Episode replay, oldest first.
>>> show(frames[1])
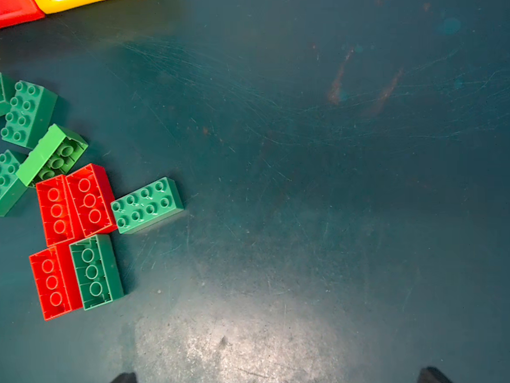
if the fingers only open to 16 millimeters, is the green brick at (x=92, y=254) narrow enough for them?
No.
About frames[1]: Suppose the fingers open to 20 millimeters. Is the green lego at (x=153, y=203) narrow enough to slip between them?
No.
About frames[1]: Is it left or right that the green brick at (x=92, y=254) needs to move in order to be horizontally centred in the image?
right
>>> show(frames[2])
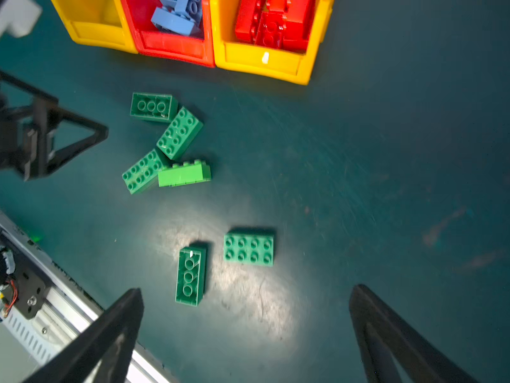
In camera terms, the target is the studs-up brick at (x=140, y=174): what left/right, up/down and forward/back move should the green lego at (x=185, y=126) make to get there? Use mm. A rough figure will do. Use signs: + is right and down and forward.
[-69, +61, +17]
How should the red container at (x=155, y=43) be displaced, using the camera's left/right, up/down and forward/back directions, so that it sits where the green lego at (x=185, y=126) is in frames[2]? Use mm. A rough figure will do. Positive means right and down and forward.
[+40, +106, +3]
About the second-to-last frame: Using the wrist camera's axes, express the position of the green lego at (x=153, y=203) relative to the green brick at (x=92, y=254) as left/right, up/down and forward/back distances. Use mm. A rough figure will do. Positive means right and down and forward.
[+67, -48, -12]
